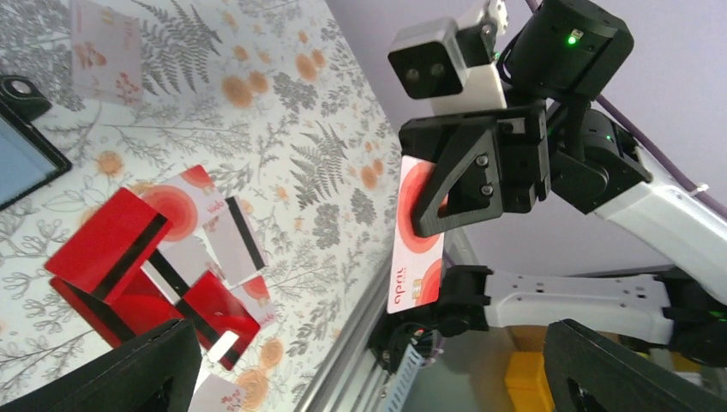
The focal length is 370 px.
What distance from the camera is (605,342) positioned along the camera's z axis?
75 millimetres

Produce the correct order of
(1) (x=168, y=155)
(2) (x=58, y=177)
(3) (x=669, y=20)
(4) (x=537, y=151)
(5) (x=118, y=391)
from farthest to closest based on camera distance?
(3) (x=669, y=20)
(1) (x=168, y=155)
(2) (x=58, y=177)
(4) (x=537, y=151)
(5) (x=118, y=391)

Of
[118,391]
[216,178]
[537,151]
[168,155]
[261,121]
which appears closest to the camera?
[118,391]

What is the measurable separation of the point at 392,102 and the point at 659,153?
0.472 metres

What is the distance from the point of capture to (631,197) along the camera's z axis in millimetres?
315

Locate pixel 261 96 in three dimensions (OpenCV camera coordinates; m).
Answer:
(-0.132, -0.138, 0.473)

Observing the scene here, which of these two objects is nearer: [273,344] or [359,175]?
[273,344]

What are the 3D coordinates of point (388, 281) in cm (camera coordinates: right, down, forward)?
(3.8, 12.1, 59.1)

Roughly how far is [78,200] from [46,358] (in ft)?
0.383

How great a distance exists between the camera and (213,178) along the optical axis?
392mm

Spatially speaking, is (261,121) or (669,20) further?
(669,20)

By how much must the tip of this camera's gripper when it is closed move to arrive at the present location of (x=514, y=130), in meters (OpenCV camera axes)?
(0.094, -0.082, 0.142)

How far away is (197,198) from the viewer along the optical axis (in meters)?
0.372

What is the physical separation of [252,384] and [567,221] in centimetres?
64.5

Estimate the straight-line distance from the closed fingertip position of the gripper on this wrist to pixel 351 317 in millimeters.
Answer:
430

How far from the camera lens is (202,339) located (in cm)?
34.3

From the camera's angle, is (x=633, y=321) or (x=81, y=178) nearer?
(x=81, y=178)

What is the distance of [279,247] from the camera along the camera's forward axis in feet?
1.445

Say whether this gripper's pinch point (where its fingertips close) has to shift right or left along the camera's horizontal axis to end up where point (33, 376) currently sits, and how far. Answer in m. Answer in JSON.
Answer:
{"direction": "left", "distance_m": 0.228}

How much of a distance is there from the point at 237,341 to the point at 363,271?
0.224 m

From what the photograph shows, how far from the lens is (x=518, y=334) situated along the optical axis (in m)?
0.922

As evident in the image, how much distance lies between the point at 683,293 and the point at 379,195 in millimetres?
411

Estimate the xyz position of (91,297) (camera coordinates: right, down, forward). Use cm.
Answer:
(-21.2, 7.2, 28.4)

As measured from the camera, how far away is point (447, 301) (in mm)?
495

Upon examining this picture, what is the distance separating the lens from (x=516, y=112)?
23.6cm

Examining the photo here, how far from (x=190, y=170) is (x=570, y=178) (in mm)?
352

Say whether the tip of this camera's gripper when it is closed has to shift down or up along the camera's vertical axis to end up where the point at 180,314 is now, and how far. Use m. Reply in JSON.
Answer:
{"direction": "down", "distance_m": 0.064}
